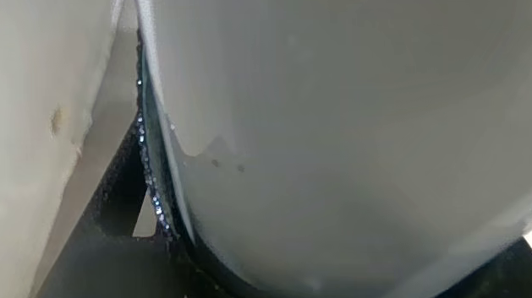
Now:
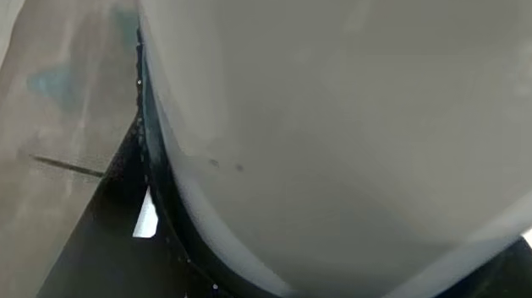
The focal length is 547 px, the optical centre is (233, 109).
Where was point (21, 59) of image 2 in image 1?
[69, 217]
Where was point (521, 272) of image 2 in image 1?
on the gripper
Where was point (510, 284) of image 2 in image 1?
on the gripper
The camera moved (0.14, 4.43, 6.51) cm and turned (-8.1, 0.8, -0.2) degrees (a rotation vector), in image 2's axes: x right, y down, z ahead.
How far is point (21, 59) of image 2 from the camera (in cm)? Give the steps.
Same point in image 1: (69, 217)
Lens distortion: small
Corrected for the turn = (69, 217) rotated by (8.1, -0.8, 0.2) degrees = (63, 138)
Shift in y = 138 - 59 = 79 px
Pixels from centre = 138 - 109 = 29 px
Depth = (focal length * move down - pixels from centre * move ahead) / shift = (547 * 4.43 - 29 * 6.51) / 79 = (2423.21 - 188.79) / 79 = 2234.42 / 79 = 28.3 cm
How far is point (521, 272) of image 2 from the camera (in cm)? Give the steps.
Same point in image 1: it moves with the camera, so can't triangulate
Depth by eye ~ 8.3 cm
